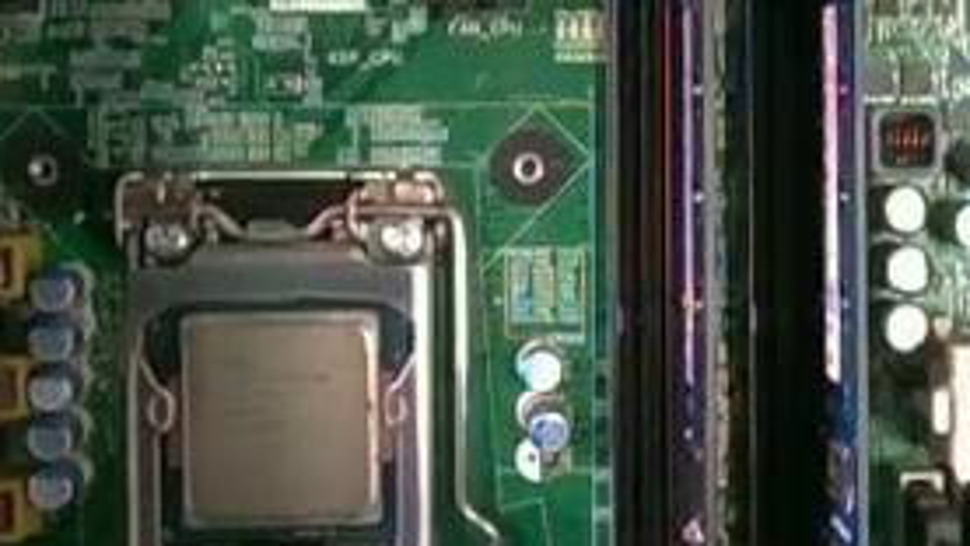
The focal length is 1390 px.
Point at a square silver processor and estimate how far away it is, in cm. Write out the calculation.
Position in the image: (281, 383)
Edges: (280, 313), (280, 526)
Apparent size = 526 - 313 = 213 px
Physical size: about 3.2 cm
Distance = focal length * physical size / apparent size = 1390 * 3.2 / 213 = 20.9 cm
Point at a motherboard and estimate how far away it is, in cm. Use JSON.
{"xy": [173, 341], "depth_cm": 21.0}
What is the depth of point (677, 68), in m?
0.216
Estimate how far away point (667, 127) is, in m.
0.217
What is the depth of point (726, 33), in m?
0.218
